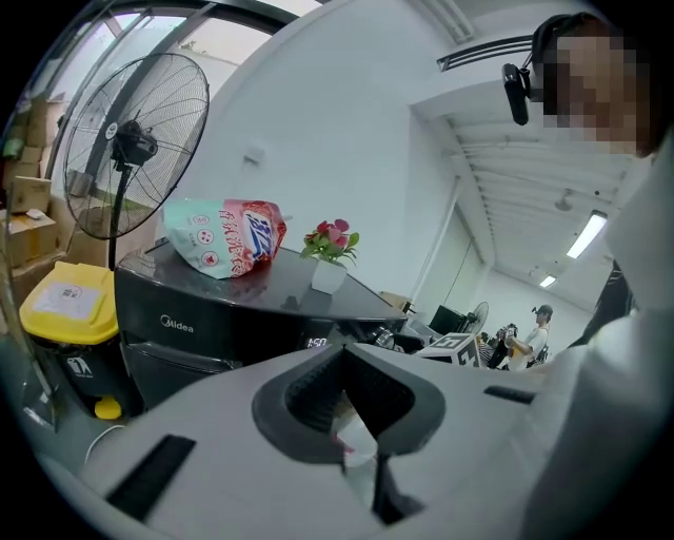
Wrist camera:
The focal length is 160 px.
Relative to the camera, is the spot at (390, 288) farther off than the spot at (319, 365)? (yes/no) yes
How far away from the viewer does the spot at (451, 208) sit? A rough figure will do. Don't use digits. one thousand seven hundred twenty-three millimetres
Which one is more in the foreground, the spot at (422, 234) or the spot at (263, 255)? the spot at (263, 255)
Is the spot at (369, 178) nearer the camera than the spot at (438, 353), or is it the reverse? the spot at (438, 353)
